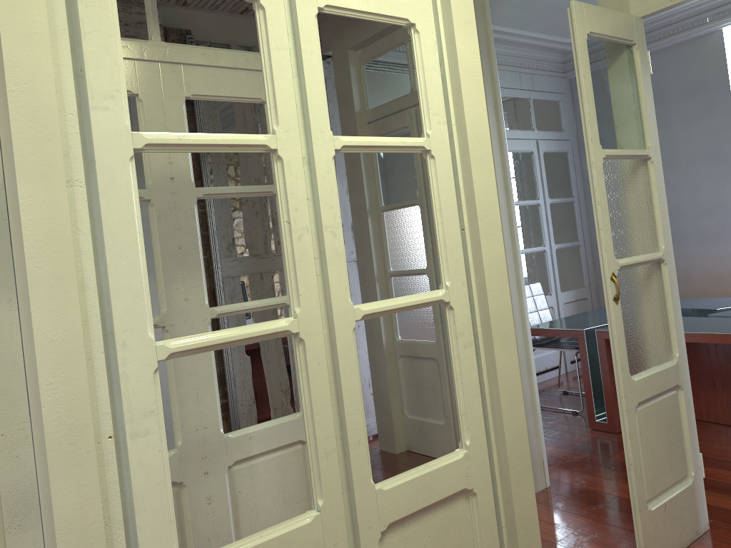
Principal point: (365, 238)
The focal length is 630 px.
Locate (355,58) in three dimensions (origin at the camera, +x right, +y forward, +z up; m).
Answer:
(-0.07, 4.20, 1.20)

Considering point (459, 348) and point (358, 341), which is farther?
point (358, 341)

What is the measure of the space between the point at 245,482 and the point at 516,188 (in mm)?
4011

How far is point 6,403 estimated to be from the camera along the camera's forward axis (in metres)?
1.85

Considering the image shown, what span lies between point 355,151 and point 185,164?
86 centimetres

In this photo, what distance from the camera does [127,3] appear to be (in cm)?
372

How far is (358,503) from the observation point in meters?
1.55

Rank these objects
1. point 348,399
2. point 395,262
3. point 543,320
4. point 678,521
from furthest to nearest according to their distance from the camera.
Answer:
point 543,320
point 395,262
point 678,521
point 348,399

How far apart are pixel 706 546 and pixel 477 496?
1.36m

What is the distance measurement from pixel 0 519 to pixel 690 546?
2.50 m

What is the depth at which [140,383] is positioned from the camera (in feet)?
4.13

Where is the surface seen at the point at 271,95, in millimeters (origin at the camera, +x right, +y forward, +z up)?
(-225, 1512, 341)

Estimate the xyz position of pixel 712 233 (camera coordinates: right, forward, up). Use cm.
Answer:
(292, 532, 4)

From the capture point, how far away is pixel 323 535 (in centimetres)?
148

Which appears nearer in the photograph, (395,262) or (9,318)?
(9,318)

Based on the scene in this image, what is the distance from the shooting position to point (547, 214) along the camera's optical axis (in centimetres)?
586

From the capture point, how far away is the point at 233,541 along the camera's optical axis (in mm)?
2236

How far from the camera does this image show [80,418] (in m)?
1.15

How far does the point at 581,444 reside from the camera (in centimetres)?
386

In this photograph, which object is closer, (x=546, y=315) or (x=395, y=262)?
(x=395, y=262)

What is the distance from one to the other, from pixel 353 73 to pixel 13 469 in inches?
121

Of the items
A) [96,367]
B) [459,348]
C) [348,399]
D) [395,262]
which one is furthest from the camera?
[395,262]

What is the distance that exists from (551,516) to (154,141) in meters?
2.57
